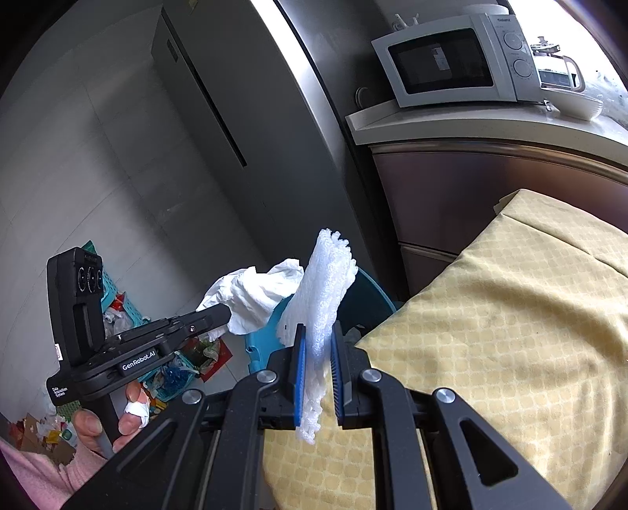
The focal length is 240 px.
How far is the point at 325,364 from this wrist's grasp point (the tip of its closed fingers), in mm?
18

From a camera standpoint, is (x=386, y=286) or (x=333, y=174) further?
(x=386, y=286)

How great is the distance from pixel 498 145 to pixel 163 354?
0.570 m

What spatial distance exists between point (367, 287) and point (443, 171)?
0.351m

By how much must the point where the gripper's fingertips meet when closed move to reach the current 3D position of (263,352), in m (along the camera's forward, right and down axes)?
(0.210, -0.078, 0.084)

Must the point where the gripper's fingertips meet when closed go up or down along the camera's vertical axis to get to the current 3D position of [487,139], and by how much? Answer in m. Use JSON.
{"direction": "up", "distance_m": 0.293}

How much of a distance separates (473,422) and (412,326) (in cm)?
13.9

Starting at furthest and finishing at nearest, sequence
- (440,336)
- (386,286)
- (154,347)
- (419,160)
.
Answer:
(386,286) > (419,160) > (440,336) > (154,347)

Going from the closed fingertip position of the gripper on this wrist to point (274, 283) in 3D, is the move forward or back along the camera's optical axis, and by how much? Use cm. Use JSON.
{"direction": "forward", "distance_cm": 8.1}

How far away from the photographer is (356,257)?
79.8 centimetres

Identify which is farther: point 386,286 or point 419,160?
point 386,286

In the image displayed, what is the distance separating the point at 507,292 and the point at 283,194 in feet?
2.659

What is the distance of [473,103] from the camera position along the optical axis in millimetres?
419

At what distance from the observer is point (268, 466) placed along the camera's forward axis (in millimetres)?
138

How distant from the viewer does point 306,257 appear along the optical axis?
3.611 ft

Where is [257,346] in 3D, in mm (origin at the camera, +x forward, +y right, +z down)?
(336, -85, 109)

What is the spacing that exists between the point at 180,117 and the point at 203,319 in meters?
1.383

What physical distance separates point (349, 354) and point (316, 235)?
2.692ft

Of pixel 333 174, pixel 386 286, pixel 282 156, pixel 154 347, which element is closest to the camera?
pixel 154 347

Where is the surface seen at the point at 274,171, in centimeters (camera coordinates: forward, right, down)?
(78.6, -14.4, -35.4)

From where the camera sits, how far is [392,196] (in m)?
0.628

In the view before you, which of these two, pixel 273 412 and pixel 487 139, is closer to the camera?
pixel 273 412

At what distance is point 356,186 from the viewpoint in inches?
24.89

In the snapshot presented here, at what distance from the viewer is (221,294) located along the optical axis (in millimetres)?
198

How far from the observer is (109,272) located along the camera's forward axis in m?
0.964

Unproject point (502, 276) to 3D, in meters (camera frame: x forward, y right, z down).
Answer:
(0.168, 0.167, 0.004)

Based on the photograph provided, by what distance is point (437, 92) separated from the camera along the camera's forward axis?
0.461 metres
